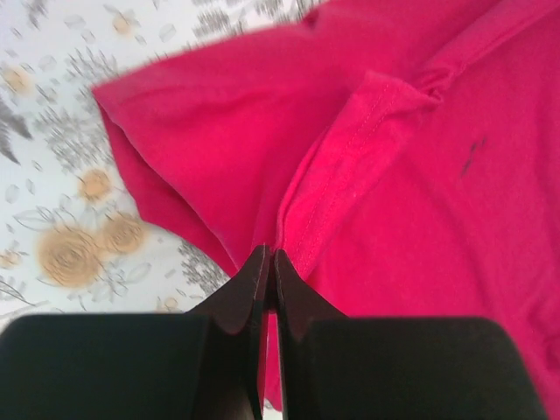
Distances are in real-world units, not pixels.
direct distance the spot at pixel (115,38)–the spot at pixel (64,244): 5.7 inches
the spot at pixel (115,38) distance to camera: 8.7 inches
distance from the spot at pixel (94,29) to the spot at pixel (223,360): 9.8 inches
